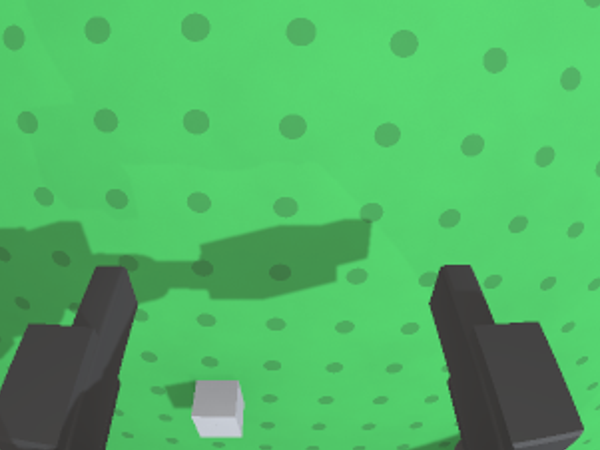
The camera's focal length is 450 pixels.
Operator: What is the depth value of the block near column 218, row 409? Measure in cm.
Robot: 21.8 cm
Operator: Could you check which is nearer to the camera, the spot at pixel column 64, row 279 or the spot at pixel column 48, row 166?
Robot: the spot at pixel column 48, row 166
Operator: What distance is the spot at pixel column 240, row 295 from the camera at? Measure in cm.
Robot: 19.5 cm
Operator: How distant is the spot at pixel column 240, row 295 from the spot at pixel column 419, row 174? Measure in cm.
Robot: 9.3 cm
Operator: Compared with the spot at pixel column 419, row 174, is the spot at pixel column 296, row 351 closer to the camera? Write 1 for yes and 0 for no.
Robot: 0
